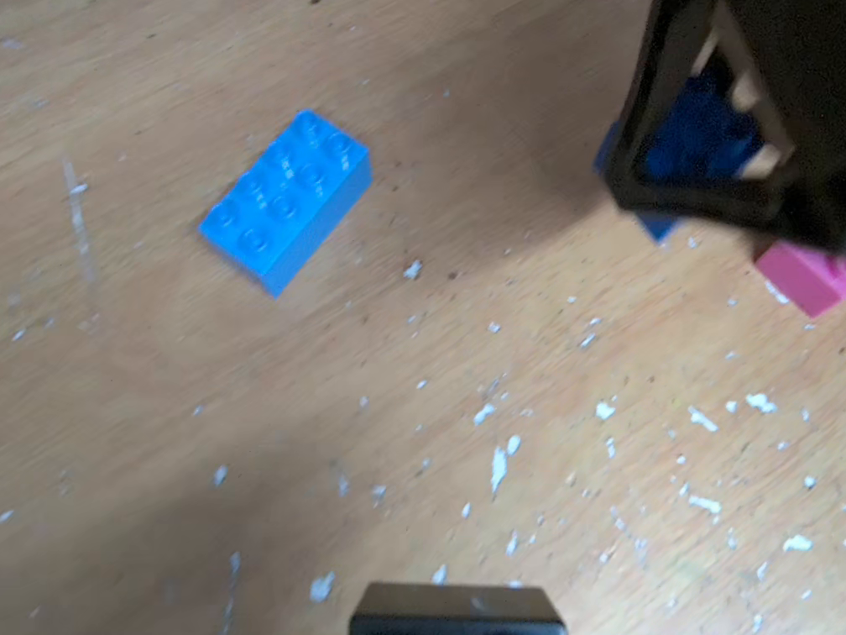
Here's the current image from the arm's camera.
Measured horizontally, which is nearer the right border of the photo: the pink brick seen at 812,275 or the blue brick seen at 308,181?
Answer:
the pink brick
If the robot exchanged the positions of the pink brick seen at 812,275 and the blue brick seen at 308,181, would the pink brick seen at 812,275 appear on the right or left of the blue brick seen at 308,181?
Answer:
left
